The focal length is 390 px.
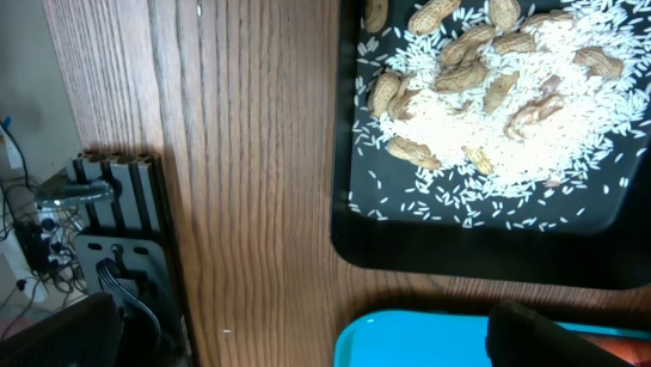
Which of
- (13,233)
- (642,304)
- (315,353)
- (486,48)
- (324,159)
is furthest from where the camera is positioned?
(13,233)

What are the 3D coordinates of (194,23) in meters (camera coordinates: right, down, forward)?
(-0.076, -0.092, 0.217)

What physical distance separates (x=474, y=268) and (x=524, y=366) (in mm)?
160

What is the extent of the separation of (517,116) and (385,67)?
74 millimetres

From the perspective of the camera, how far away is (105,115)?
0.249 m

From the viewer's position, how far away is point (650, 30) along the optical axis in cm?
19.8

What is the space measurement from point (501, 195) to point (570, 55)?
0.287 feet

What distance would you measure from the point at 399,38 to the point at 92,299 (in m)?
0.186

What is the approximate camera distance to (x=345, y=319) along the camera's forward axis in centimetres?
31.6

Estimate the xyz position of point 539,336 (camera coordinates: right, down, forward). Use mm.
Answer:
(42, 30, 79)

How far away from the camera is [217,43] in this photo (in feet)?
0.727

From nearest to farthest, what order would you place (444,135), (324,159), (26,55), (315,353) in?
(444,135)
(324,159)
(315,353)
(26,55)

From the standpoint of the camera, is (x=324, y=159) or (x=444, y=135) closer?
(x=444, y=135)

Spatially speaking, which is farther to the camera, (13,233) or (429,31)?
(13,233)

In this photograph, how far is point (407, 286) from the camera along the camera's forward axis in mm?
294

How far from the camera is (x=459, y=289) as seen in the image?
29.1 centimetres

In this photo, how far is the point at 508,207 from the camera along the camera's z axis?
25.2 cm

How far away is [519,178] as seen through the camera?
0.787ft

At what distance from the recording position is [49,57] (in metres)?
1.106

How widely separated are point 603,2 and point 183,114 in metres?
0.236

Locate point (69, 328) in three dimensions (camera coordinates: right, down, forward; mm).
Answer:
(-50, 28, 73)

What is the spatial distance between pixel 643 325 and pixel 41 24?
4.657 ft

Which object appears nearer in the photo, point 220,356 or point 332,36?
point 332,36
